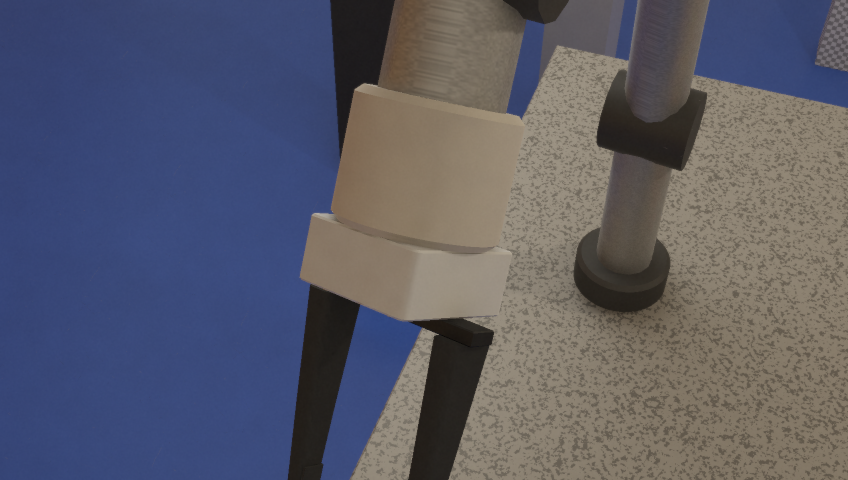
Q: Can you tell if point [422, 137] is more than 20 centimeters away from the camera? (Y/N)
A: Y
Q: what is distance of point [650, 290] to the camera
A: 96.5 centimeters
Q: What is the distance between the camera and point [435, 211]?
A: 38.2 centimeters
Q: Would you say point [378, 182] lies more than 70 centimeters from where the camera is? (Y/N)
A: N
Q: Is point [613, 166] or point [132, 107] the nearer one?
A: Point [613, 166]
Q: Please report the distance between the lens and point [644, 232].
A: 93.2 centimeters
